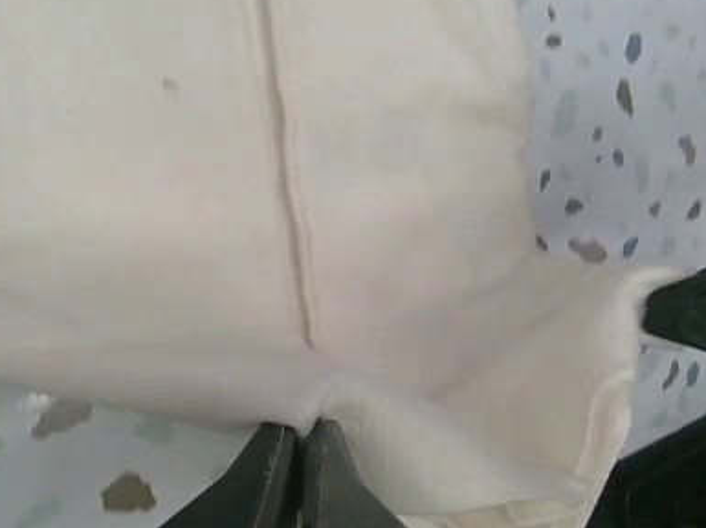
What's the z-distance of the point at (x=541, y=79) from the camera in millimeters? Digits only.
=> 345
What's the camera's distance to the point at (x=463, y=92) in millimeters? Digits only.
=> 319
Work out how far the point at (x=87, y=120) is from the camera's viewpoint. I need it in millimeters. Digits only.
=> 233
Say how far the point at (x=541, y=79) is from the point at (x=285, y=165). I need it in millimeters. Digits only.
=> 143
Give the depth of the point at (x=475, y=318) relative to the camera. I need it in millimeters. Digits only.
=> 315
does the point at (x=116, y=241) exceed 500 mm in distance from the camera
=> No.
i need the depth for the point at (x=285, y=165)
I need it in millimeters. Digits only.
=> 274
